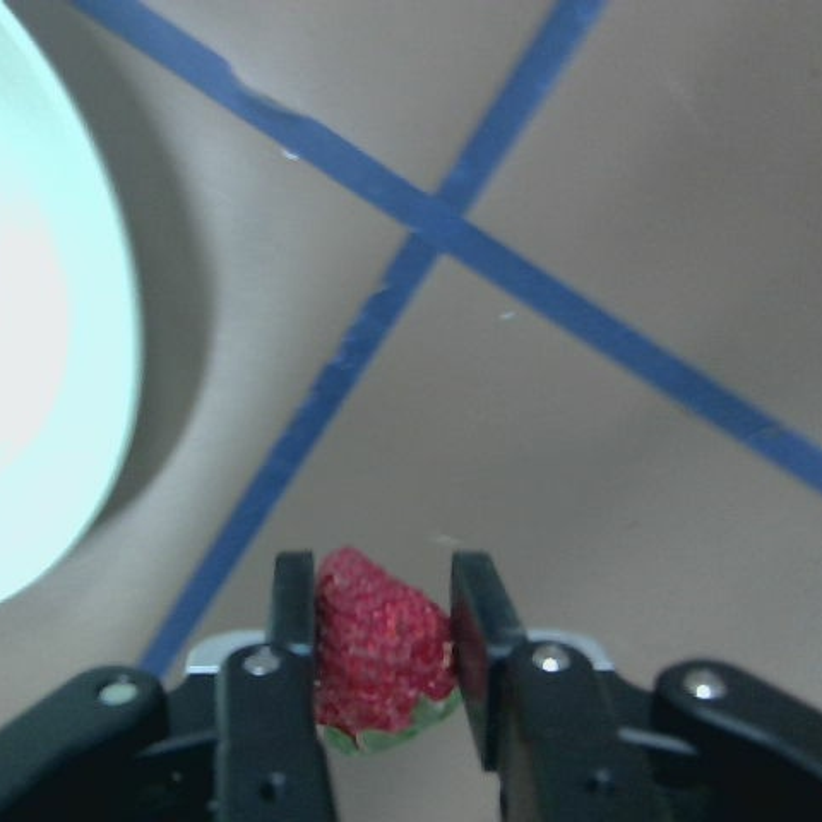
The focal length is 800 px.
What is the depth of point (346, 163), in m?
0.202
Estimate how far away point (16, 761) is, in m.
0.093
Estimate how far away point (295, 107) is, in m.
0.199
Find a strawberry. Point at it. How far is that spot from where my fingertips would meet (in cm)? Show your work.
Where the fingertips would meet: at (384, 603), depth: about 15.9 cm
Strawberry: at (387, 680), depth: about 13.5 cm
Ahead = object depth - fingertip depth = 13.5 - 15.9 = -2.4 cm
Right of the fingertips: about -0.1 cm
Down from the fingertips: about 0.7 cm
Total distance = sqrt(ahead^2 + right^2 + down^2) = sqrt((-2.4)^2 + (-0.1)^2 + 0.7^2) = 2.5 cm
